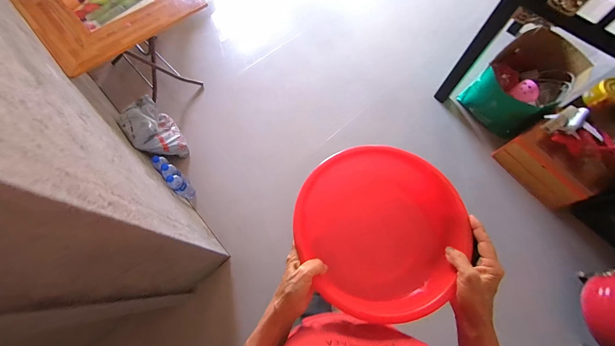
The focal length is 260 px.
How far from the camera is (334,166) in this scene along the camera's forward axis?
482mm

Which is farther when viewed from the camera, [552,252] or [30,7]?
[552,252]

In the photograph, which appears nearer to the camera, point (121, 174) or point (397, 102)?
point (121, 174)

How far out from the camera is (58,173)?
44.2 cm

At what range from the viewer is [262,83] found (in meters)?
1.729

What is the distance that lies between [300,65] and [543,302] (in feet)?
6.504

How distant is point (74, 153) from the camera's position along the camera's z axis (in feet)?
1.837

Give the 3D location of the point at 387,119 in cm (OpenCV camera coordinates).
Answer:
(53.3, -35.4, 173.0)

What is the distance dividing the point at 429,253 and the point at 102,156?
825mm

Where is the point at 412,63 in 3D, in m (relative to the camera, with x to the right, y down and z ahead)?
(0.651, -0.681, 1.613)

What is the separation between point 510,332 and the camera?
150.7cm

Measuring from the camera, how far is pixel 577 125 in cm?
119.9

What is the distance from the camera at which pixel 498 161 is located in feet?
4.840

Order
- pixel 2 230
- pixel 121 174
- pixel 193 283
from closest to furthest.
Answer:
1. pixel 2 230
2. pixel 121 174
3. pixel 193 283

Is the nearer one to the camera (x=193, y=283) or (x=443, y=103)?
(x=193, y=283)

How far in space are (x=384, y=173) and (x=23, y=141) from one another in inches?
24.03

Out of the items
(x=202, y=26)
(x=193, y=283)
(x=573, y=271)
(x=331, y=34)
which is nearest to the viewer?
(x=193, y=283)

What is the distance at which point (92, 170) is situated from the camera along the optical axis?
0.577 m

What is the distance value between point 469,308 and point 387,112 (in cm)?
152.0

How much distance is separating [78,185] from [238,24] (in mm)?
2075

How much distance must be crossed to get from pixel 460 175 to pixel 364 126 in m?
0.663

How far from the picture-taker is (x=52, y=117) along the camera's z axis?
605 millimetres

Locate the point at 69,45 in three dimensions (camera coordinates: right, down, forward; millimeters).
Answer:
(-1051, -563, 1147)
